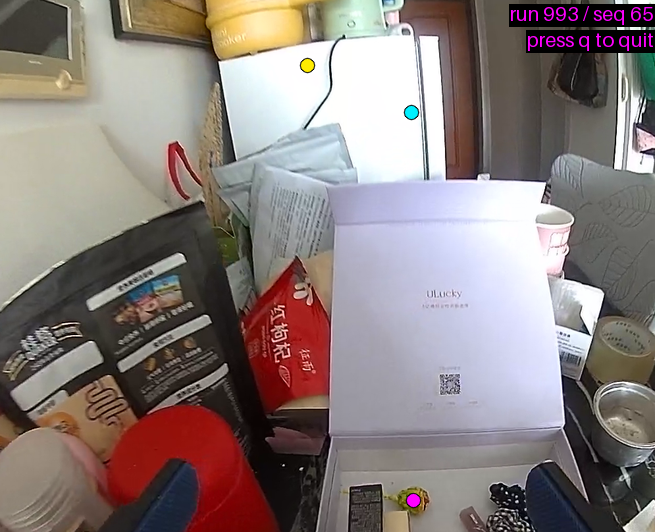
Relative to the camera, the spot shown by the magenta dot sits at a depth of 11.8 inches.
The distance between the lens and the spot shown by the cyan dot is 35.7 inches.
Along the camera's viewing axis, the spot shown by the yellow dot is 33.2 inches out.
